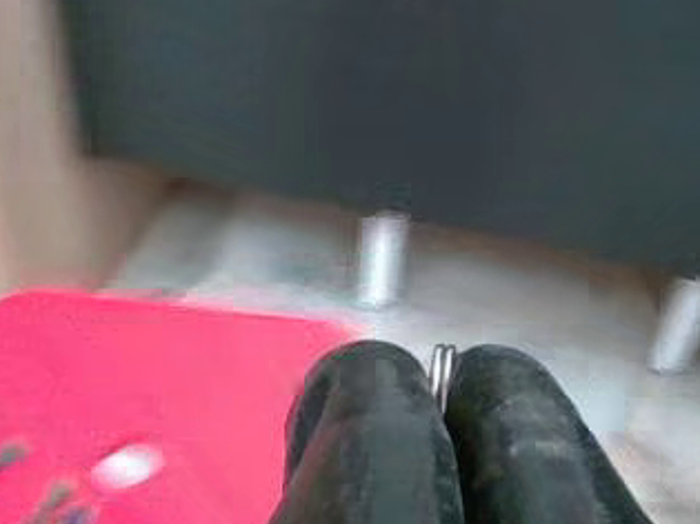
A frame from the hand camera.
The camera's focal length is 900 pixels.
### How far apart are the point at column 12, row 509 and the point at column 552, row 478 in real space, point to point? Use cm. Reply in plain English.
Straight line: 43.0 centimeters.

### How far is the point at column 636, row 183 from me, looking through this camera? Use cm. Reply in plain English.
I'd say 93.0 centimeters.

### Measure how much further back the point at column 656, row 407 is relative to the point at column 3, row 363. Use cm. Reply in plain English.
My estimate is 59.2 centimeters.

